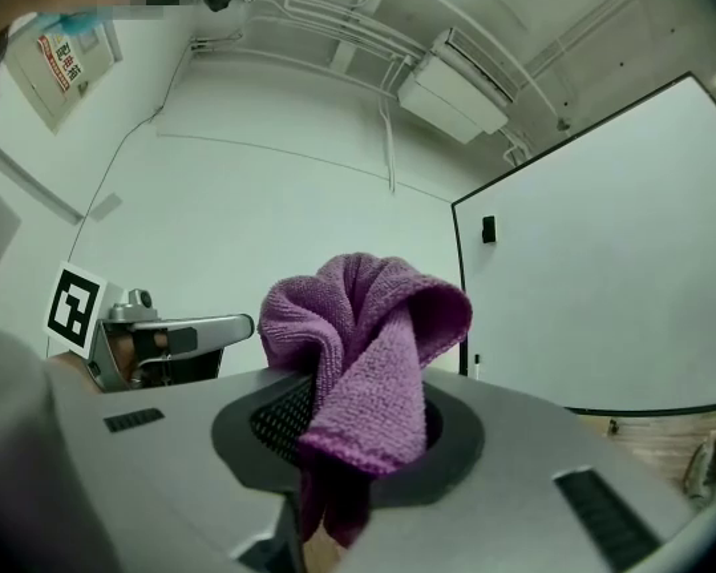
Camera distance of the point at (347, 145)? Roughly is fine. 1.3 m
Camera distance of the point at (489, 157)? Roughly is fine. 2.2 m
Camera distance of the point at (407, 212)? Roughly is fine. 1.4 m
